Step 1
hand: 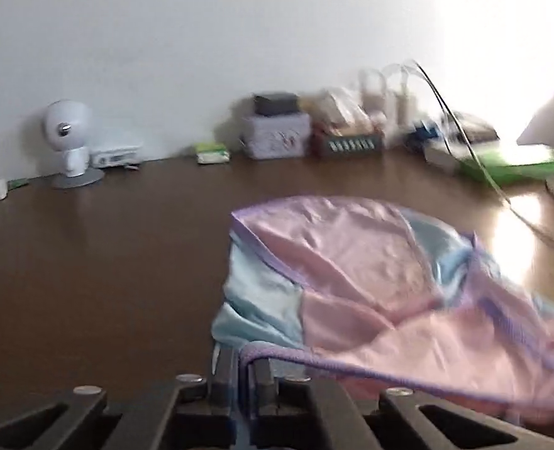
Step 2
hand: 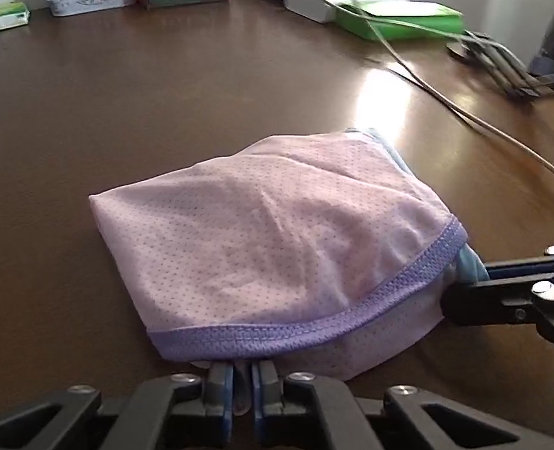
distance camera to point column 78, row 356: 167 millimeters
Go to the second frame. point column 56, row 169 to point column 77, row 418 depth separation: 179 millimeters
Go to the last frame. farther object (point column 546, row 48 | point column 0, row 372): point column 546, row 48
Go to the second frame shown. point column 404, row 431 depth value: 82 millimeters
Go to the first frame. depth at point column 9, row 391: 274 millimeters
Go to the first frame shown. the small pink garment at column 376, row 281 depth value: 380 millimeters
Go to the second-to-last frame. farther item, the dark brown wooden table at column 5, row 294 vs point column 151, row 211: point column 151, row 211
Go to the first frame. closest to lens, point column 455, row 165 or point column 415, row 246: point column 415, row 246
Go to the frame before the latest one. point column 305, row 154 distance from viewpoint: 758 millimeters
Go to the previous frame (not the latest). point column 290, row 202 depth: 554 millimeters
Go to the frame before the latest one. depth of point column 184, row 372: 297 millimeters
